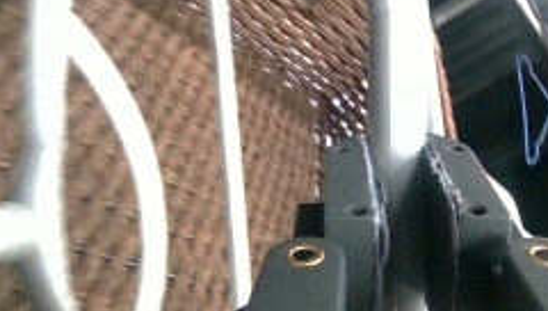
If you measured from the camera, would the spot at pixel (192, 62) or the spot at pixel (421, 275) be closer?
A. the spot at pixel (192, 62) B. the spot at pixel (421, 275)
B
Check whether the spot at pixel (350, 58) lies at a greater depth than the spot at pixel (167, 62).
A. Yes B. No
A
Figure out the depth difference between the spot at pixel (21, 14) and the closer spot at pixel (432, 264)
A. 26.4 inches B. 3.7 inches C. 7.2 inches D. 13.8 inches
C
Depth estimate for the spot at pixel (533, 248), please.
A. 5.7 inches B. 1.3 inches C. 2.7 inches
C
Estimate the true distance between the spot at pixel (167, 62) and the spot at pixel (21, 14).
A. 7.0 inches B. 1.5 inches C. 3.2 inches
C
